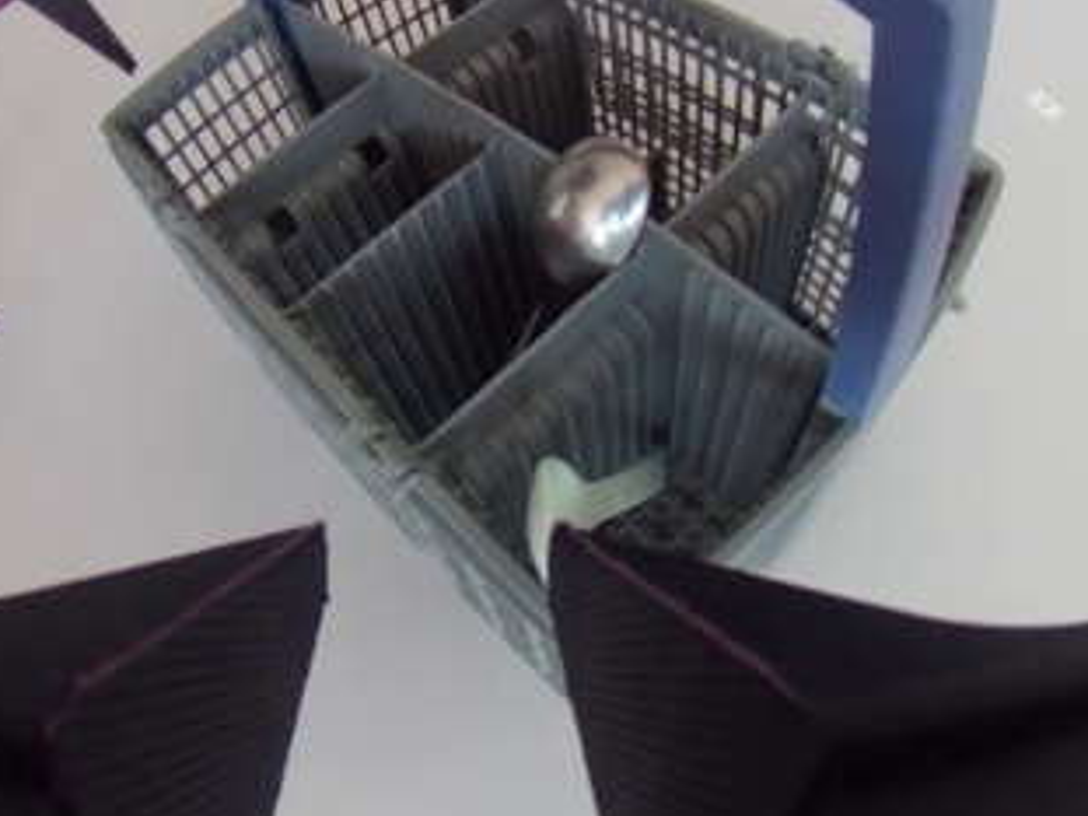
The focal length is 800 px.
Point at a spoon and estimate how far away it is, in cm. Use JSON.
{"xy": [592, 201], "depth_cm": 17.2}
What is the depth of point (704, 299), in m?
0.167
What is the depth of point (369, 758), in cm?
23.1
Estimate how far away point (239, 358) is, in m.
0.324
